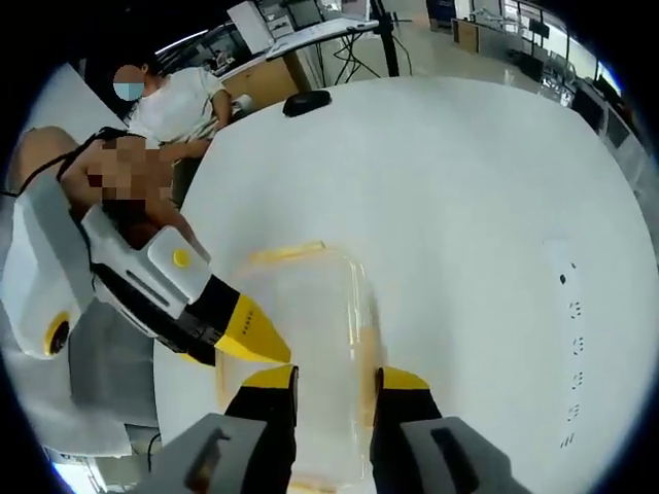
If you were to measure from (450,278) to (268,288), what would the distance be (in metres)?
0.191

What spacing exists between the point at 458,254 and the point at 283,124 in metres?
0.389

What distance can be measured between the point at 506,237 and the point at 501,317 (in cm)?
8.8

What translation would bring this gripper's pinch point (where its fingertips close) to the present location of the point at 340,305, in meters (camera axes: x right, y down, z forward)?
(-0.002, -0.016, 0.078)

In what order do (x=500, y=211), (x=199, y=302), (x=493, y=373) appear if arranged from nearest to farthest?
(x=199, y=302) → (x=493, y=373) → (x=500, y=211)

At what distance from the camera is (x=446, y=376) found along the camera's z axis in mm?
155

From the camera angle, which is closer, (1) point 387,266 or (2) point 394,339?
(2) point 394,339

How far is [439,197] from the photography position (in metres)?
0.217

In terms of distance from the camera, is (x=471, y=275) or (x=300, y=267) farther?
(x=300, y=267)

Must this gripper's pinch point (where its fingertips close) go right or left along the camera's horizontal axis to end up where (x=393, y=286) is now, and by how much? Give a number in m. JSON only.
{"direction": "right", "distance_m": 0.048}

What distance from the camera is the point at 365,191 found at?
245mm

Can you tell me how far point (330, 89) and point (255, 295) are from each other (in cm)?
47.2

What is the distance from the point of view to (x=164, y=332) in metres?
0.109

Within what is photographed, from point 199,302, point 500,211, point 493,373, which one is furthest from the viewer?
point 500,211

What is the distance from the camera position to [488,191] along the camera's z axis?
0.201 m

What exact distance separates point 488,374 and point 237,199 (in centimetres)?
39.2

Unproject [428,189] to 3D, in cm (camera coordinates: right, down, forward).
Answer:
(11.4, -8.6, 22.4)

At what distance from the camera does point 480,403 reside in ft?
0.437

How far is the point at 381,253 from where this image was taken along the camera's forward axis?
213 mm

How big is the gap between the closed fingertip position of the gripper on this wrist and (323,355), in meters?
0.074

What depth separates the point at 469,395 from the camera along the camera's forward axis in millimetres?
141

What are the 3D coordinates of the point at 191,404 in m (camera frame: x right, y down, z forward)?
(-0.192, 0.194, 0.205)

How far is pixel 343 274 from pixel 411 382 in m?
0.142

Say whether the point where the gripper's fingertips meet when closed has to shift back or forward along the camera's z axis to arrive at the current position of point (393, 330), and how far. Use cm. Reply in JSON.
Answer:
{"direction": "forward", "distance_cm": 5.6}

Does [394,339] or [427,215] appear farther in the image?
[427,215]

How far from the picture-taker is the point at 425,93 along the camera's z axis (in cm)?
30.0

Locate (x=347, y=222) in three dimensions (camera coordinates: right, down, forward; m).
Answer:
(0.018, -0.045, 0.235)
